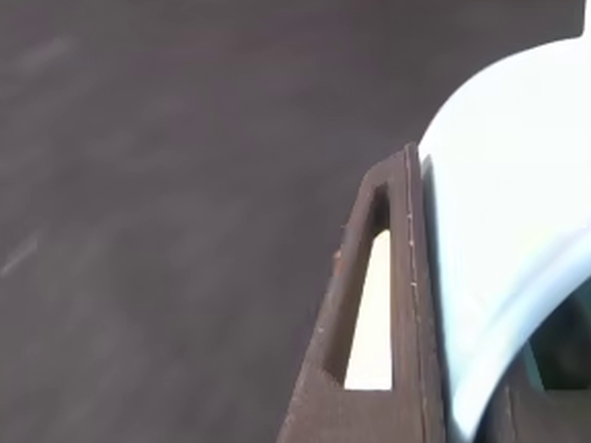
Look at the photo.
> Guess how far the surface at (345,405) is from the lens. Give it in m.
0.075
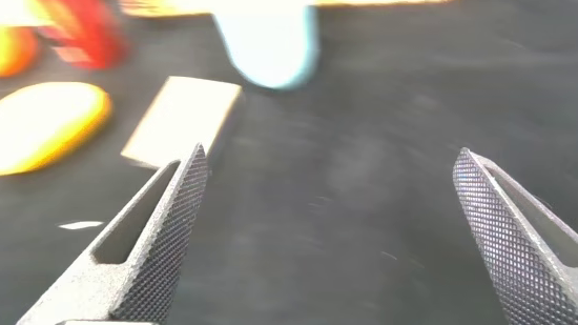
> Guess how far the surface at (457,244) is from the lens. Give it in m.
0.241
